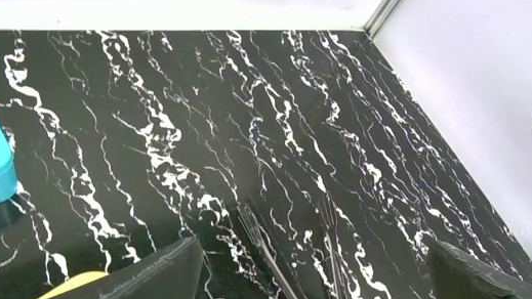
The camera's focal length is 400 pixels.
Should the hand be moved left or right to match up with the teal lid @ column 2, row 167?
left
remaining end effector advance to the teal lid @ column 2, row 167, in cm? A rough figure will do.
19 centimetres
